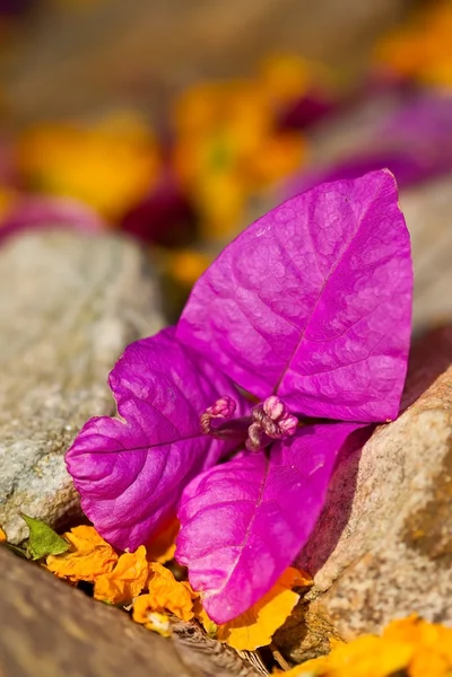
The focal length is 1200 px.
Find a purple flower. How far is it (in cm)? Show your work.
Position in the image: (297, 380)
Edge pixels: (135, 546), (392, 177)
Apparent span = √((392 - 135)² + (546 - 177)²) = 450 px
Actual span ≈ 5.9 cm
Depth = focal length × actual span / apparent span = 1200 × 5.9 / 450 = 15.7 cm
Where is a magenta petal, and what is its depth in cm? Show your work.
Position in the image: (313, 301)
Edge pixels: (259, 396), (390, 175)
Apparent span = √((390 - 259)² + (396 - 175)²) = 257 px
Actual span ≈ 3.4 cm
Depth = focal length × actual span / apparent span = 1200 × 3.4 / 257 = 15.9 cm
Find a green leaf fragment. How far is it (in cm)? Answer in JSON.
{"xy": [43, 539], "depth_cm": 15.8}
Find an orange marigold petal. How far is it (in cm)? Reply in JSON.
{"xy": [84, 556], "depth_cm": 15.9}
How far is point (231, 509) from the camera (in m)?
0.154
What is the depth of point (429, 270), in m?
0.229
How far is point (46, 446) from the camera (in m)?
0.168
